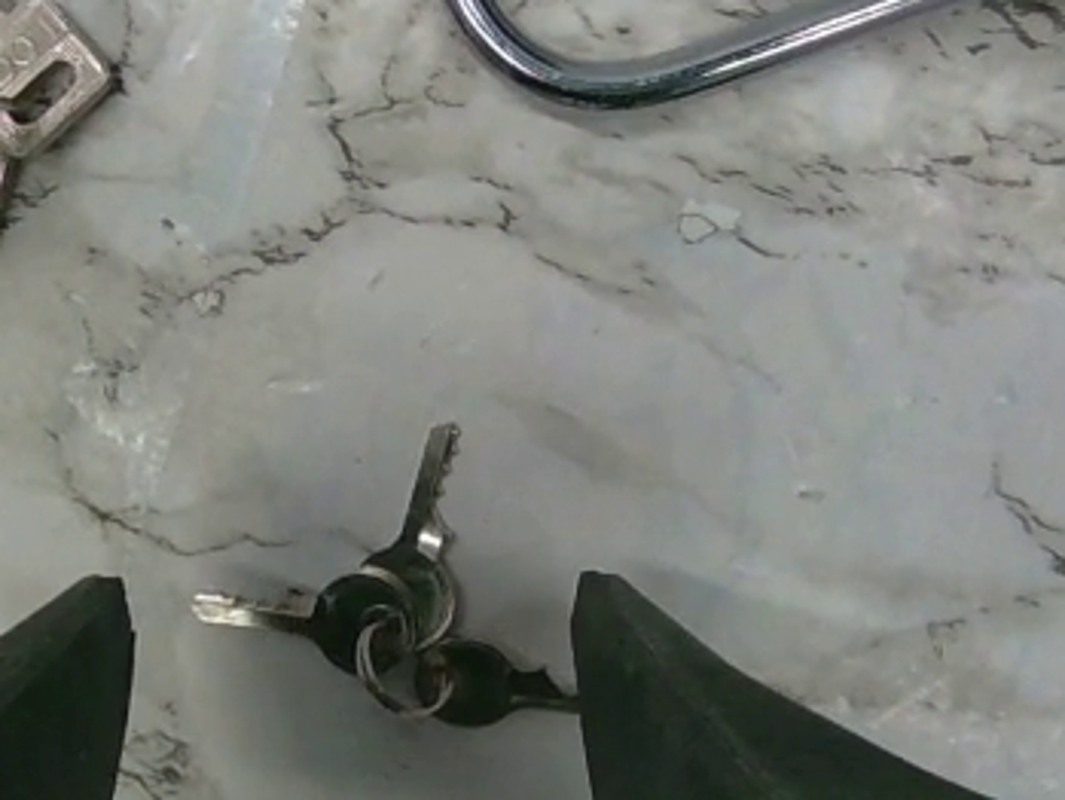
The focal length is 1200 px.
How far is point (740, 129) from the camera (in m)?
0.15
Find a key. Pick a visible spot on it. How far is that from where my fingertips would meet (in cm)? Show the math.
Where the fingertips would meet: pixel (349, 605), depth ≈ 14.9 cm
Key: pixel (474, 685), depth ≈ 16.8 cm
Ahead = object depth - fingertip depth = 16.8 - 14.9 = 1.9 cm
Right of the fingertips ≈ 1.7 cm
Down from the fingertips ≈ 1.4 cm
Straight-line distance = √(ahead² + right² + down²) = √(1.9² + 1.7² + 1.4²) = 2.9 cm
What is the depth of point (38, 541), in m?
0.18
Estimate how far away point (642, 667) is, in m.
0.11
